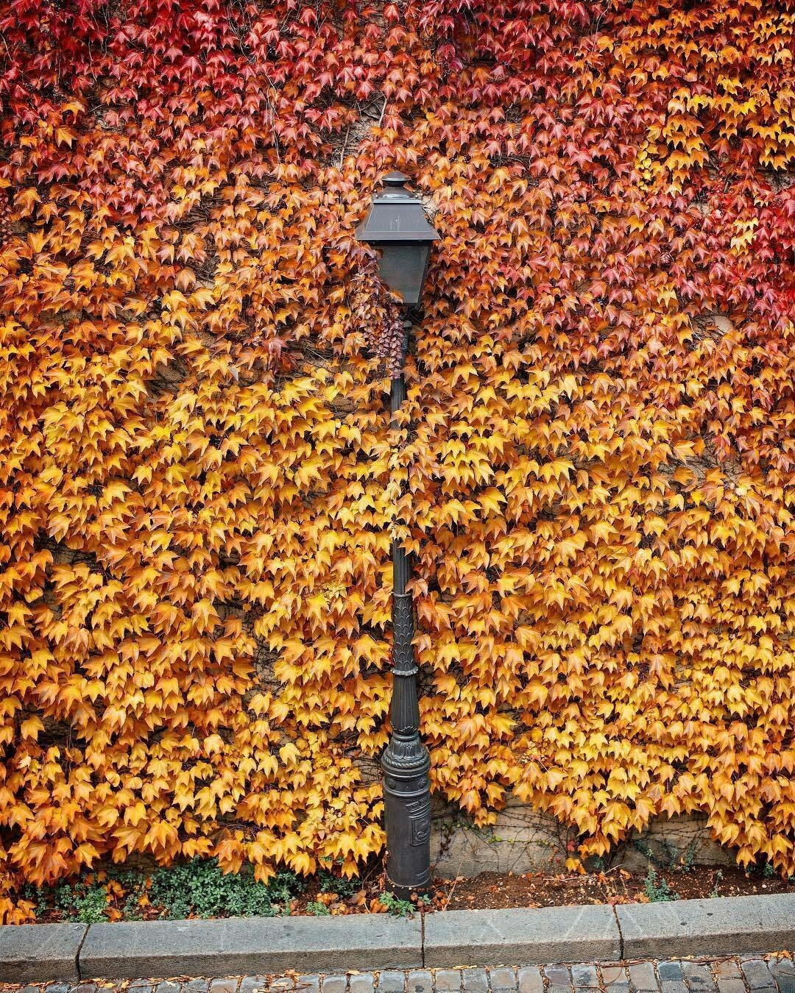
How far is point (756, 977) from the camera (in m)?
3.891
